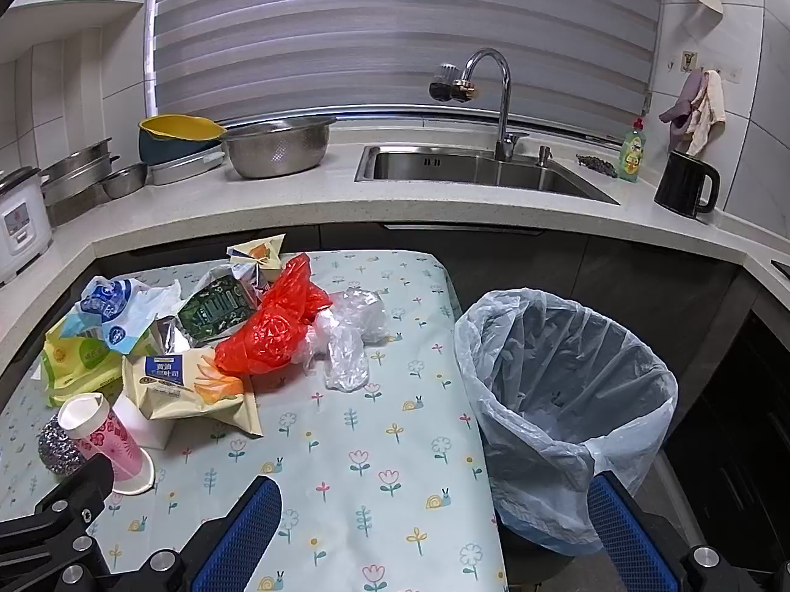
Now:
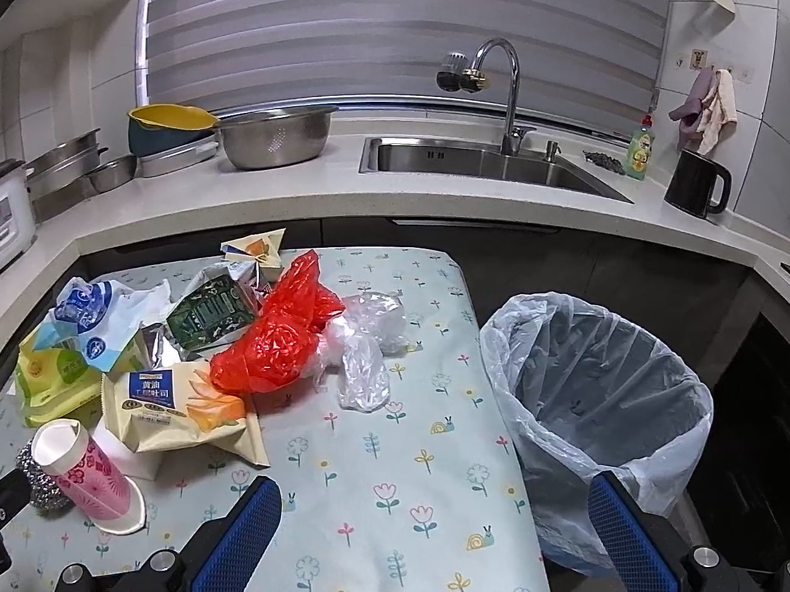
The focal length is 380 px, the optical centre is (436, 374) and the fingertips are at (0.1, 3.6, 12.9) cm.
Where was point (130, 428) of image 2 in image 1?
[146, 398]
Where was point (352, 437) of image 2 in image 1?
[334, 413]
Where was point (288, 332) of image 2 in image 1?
[281, 322]
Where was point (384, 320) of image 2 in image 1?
[366, 313]
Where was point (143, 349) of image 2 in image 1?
[158, 337]
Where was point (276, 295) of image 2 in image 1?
[273, 292]
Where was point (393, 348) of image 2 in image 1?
[374, 338]
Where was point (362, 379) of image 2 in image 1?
[344, 363]
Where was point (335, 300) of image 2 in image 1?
[324, 296]
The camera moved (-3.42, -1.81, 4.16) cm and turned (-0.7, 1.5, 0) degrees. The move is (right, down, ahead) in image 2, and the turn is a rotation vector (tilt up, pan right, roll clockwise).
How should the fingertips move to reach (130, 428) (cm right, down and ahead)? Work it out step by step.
Match in image 1: (146, 398)
Lens distortion: too large to triangulate
Estimated depth ≈ 17.8 cm
Right of the camera ≈ -19.2 cm
Down from the camera ≈ 3.4 cm
From the fingertips = (right, down, depth) - fingertips = (-19.2, 3.4, 17.8) - (0.1, 3.6, 12.9) = (-19.3, -0.2, 4.9) cm
Between the fingers? no
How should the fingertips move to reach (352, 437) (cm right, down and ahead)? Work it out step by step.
Match in image 1: (334, 413)
Lens distortion: small
With the camera's turn undone = (334, 413) rotated by (0.7, -1.5, 0) degrees = (323, 409)
Parallax in x = 323 - 352 = -29 px
Pixels from centre = 323 - 436 = -113 px
Depth = (focal length * move right - pixels from centre * move ahead) / parallax = (380 * (-3.42) - (-113) * 4.16) / (-29) = (-1299.6 - (-470.08)) / (-29) = -829.52 / (-29) = 28.6 cm
Right of the camera ≈ -6.5 cm
Down from the camera ≈ 4.9 cm
From the fingertips = (right, down, depth) - fingertips = (-6.5, 4.9, 28.6) - (0.1, 3.6, 12.9) = (-6.6, 1.3, 15.7) cm
Between the fingers? no
